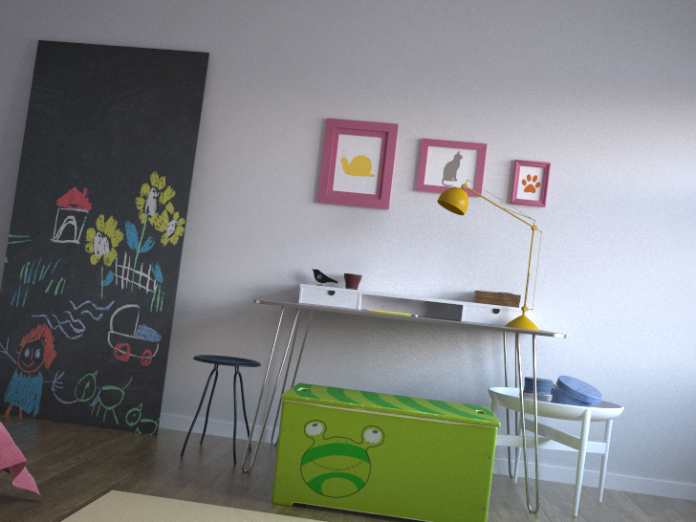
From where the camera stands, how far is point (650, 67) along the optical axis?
14.3 ft

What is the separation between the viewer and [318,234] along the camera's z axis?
4.44 meters

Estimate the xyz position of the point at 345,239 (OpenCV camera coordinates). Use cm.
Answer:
(-1, -11, 443)

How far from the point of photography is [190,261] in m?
4.49

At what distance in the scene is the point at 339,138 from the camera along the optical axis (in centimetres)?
445

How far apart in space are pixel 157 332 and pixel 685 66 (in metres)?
2.95

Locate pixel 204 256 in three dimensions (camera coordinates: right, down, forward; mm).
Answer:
(-767, -23, 4486)

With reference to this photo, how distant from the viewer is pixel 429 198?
4407 millimetres

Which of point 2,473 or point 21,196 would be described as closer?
point 2,473

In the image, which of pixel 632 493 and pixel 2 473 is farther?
pixel 632 493

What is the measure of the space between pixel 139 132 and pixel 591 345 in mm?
2578

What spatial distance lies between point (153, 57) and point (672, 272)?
289 cm

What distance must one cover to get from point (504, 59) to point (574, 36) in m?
0.36

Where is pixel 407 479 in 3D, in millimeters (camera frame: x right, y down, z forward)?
(221, 806, 3102)

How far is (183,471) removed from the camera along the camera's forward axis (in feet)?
11.5

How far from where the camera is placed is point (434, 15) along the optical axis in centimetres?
445

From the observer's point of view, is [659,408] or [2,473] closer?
[2,473]

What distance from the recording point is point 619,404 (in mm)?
3864

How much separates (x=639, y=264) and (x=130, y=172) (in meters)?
2.64

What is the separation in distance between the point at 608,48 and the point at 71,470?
3.25 m

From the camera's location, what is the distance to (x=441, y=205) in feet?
13.3
